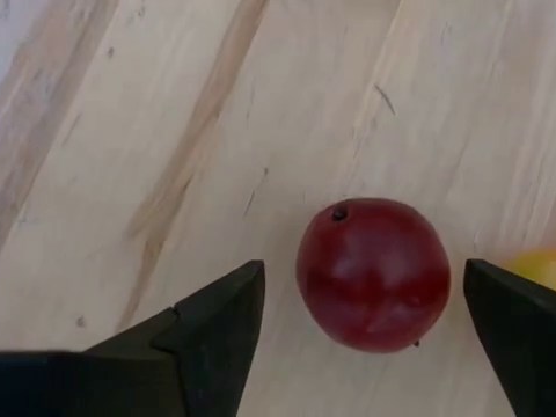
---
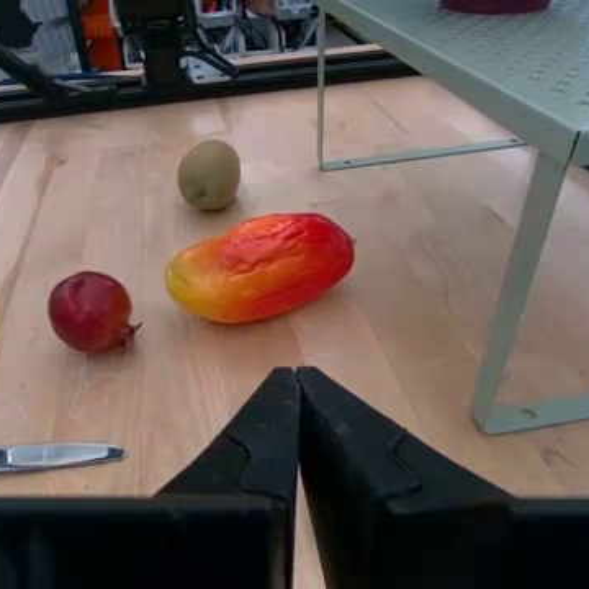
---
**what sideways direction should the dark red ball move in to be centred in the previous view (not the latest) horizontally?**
Left

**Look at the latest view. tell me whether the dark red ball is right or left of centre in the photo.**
Left

